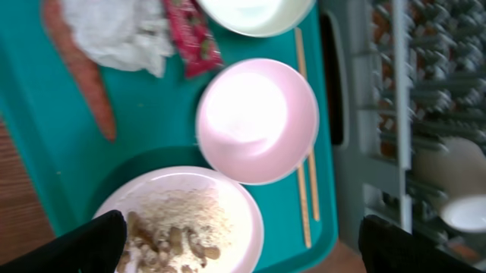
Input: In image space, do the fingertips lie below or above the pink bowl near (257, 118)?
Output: Below.
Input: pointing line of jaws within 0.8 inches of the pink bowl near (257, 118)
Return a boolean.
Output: False
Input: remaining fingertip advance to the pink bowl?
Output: Approximately 7.2 inches.
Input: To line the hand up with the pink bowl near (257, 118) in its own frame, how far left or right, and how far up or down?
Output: 0.6 inches right, then 1.2 inches down.
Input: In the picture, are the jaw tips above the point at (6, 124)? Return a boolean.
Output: False.
